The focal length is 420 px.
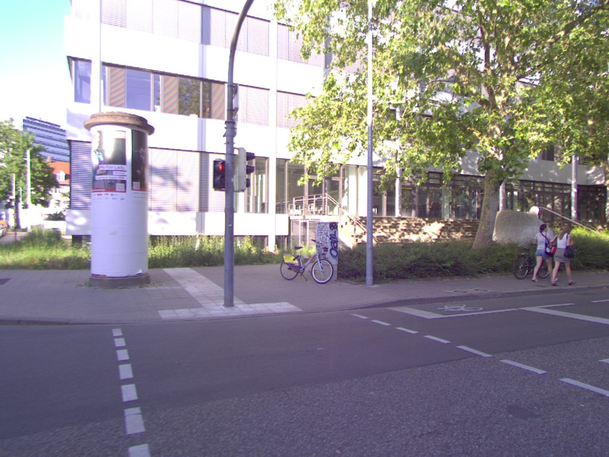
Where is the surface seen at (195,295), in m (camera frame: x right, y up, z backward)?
(-2.45, -1.44, -9.48)

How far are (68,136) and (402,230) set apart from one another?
16.4 metres

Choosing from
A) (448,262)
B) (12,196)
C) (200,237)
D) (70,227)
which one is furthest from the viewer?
(12,196)

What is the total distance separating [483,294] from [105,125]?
10002 mm

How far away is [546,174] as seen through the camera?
34.3 meters

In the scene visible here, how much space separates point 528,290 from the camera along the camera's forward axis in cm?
1117

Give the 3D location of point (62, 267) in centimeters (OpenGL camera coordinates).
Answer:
(-767, -117, -1330)

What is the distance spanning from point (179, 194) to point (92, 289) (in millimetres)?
12440

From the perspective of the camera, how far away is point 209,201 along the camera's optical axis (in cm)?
2243

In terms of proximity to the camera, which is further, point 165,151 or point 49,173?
point 49,173

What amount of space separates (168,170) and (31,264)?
891 cm

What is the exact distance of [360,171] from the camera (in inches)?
1087

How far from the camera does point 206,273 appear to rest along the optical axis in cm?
1266

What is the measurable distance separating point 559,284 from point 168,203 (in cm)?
1728

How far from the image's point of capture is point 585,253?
15.6 m

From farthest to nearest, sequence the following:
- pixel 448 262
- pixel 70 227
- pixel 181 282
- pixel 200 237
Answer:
pixel 70 227 → pixel 200 237 → pixel 448 262 → pixel 181 282

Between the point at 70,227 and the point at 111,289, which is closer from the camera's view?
the point at 111,289

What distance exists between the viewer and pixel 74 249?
1526cm

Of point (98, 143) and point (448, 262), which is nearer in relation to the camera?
point (98, 143)

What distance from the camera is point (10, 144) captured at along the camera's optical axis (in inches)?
2790

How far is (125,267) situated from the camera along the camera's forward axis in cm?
1029

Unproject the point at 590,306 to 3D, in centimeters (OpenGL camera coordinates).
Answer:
(606, -158, -901)

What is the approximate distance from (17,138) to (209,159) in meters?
66.8
